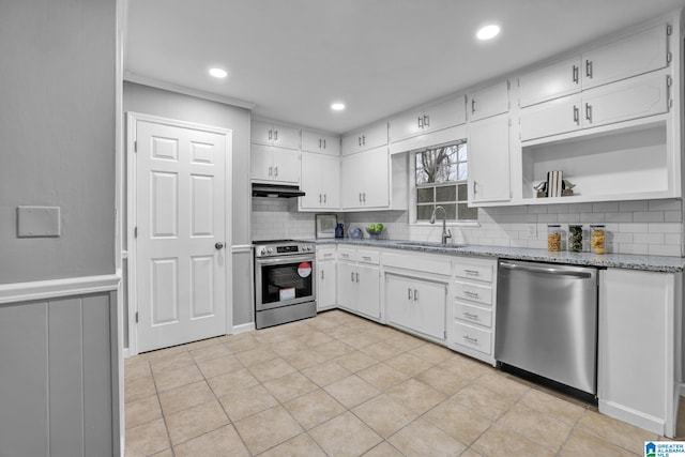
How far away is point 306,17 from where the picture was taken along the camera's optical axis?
2.04 metres

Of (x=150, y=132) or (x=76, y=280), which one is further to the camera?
(x=150, y=132)

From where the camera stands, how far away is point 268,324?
356 cm

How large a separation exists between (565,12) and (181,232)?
11.5 feet

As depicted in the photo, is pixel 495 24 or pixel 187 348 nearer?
pixel 495 24

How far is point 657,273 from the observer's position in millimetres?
1761

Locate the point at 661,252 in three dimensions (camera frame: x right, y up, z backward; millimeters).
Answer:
(2274, -168, -2209)

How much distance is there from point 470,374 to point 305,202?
2.83 meters

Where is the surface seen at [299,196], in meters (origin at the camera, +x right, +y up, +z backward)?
(-0.59, 0.43, -4.20)

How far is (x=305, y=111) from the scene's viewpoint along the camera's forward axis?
3760 millimetres

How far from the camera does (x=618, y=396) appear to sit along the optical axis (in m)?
1.90

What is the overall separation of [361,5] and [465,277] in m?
2.21

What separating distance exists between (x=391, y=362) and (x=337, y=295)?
5.36ft

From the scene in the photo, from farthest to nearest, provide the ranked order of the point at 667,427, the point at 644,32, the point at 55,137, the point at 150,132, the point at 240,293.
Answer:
the point at 240,293, the point at 150,132, the point at 644,32, the point at 667,427, the point at 55,137

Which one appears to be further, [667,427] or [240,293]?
[240,293]

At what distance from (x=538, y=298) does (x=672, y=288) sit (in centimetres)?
68

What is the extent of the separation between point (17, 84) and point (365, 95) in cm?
274

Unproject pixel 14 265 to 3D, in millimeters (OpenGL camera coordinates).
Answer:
(-1257, -144, -1189)

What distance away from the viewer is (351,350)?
2.90m

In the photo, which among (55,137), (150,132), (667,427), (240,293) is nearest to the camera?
(55,137)

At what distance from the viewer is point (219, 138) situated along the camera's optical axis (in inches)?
129

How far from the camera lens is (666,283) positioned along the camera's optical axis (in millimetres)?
1731

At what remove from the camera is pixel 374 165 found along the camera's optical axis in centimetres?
417
